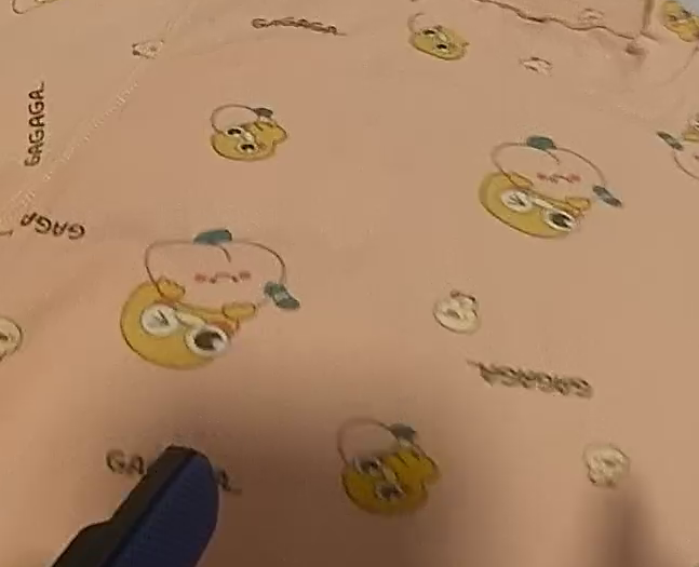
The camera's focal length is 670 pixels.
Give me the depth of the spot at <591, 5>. Approximately 241 mm.
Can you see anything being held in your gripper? No, nothing visible
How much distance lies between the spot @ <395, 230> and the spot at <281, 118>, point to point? About 51 mm apart.
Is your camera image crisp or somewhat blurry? Somewhat blurry
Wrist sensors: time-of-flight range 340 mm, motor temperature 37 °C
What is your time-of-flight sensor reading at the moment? 340 mm
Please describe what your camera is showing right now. A peach-pink fabric printed with yellow cartoon characters, peach-like shapes and the word GAGAGA fills the view, with a dark blue and black gripper finger at the bottom.
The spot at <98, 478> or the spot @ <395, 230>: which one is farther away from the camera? The spot @ <395, 230>, I'd say.
